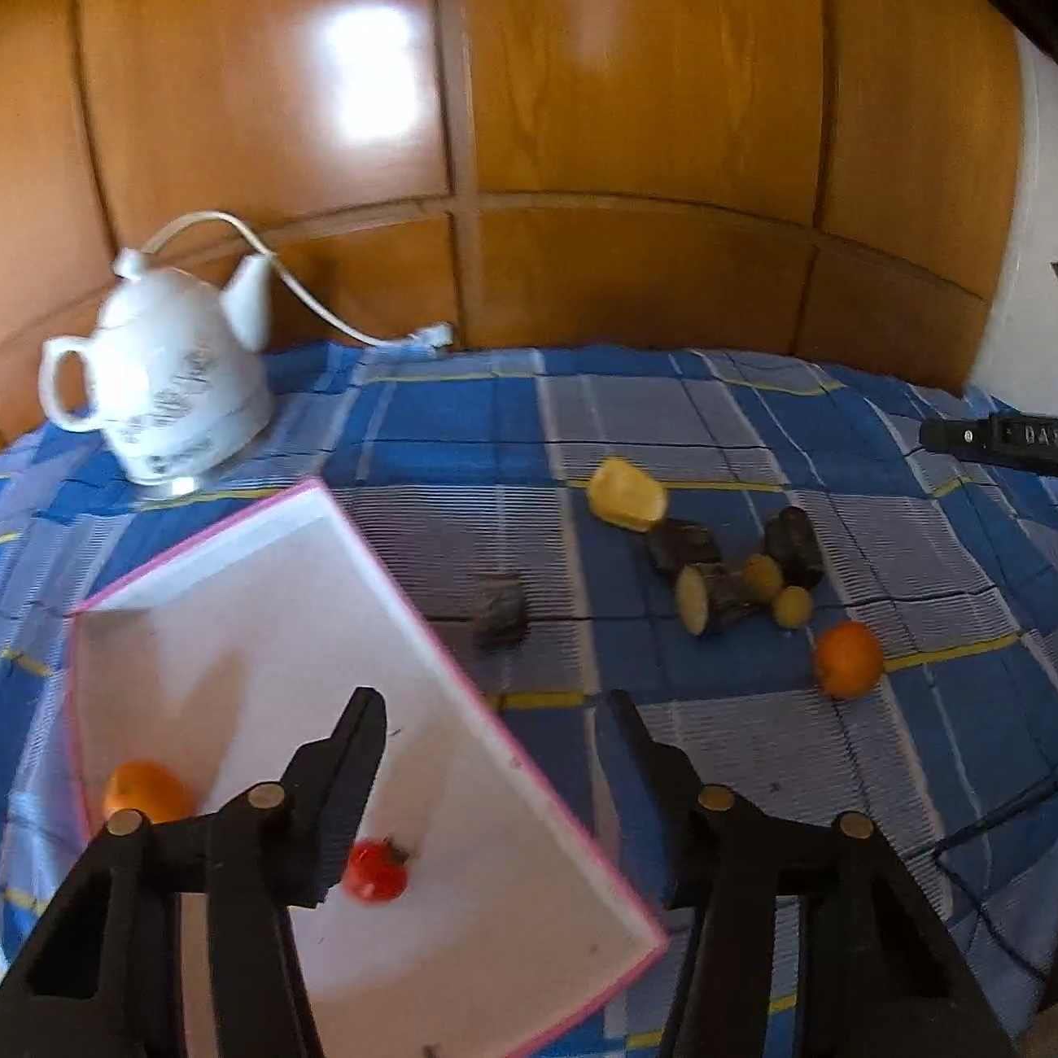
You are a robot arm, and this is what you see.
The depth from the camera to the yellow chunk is 28 cm.
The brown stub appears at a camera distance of 22 cm.
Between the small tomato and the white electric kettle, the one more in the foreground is the small tomato.
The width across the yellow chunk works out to 5 cm.
